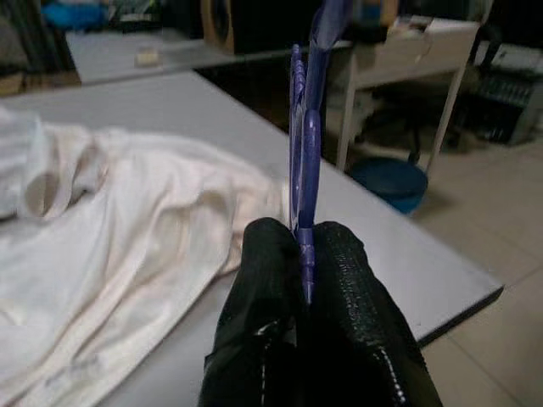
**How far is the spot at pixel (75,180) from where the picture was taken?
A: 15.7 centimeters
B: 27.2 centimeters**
B

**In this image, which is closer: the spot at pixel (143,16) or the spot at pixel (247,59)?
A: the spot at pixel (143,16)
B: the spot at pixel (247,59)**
B

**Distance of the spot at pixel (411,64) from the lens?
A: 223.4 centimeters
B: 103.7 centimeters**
B

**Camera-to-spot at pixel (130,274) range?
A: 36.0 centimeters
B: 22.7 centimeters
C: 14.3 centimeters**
B

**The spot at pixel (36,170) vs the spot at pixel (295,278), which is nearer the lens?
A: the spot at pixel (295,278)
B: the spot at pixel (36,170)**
A

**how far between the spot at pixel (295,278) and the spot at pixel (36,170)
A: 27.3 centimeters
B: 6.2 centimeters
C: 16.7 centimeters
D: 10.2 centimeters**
A

